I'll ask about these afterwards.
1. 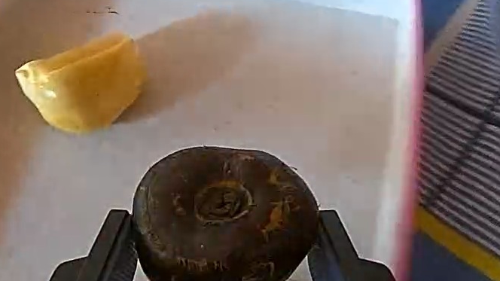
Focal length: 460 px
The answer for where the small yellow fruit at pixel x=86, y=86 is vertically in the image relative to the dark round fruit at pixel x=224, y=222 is up.
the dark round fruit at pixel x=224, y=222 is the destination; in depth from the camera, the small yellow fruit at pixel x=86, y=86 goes closer
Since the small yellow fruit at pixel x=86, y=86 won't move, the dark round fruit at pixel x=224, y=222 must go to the left in the image to meet it.
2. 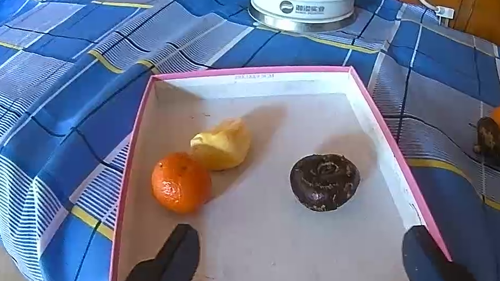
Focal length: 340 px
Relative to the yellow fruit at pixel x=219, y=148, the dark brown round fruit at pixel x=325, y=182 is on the right in the image.
